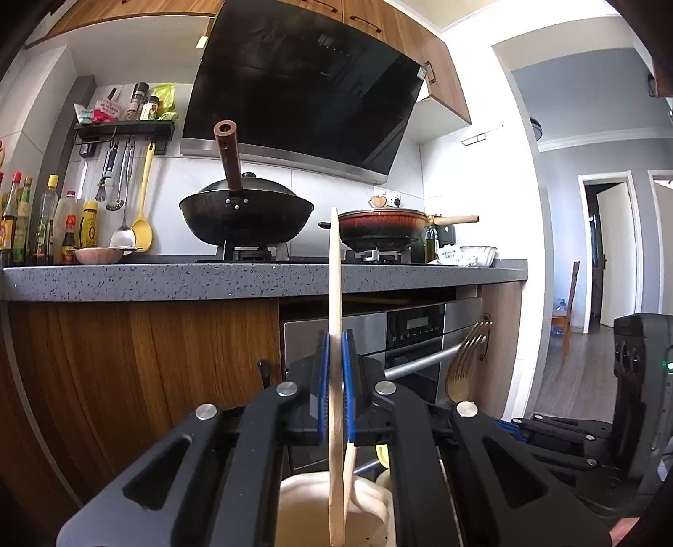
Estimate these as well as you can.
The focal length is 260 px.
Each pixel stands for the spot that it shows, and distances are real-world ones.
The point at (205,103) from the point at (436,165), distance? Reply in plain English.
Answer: The point at (205,103) and the point at (436,165) are 118.8 cm apart.
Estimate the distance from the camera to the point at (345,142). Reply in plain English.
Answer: The z-distance from the camera to the point at (345,142) is 95.7 cm.
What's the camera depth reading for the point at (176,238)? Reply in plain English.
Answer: The depth at the point at (176,238) is 75.6 cm.
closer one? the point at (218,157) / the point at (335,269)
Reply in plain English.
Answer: Between the point at (218,157) and the point at (335,269), the one that comes first in depth is the point at (335,269).
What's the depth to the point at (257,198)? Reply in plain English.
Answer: The point at (257,198) sits 50.7 cm from the camera.
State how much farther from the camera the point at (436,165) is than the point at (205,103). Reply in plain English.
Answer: From the viewpoint, the point at (436,165) is farther than the point at (205,103) by approximately 63.3 cm.
